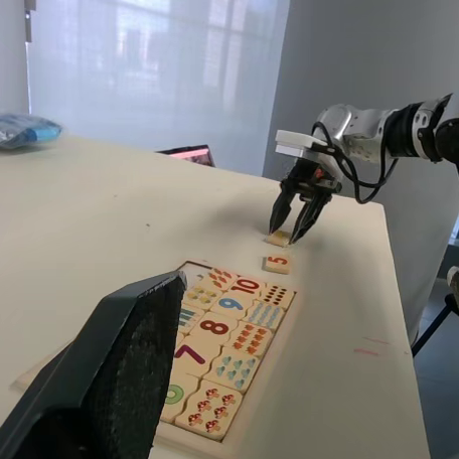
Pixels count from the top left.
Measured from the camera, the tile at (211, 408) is 9 in away.
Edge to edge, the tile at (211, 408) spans 1 in.
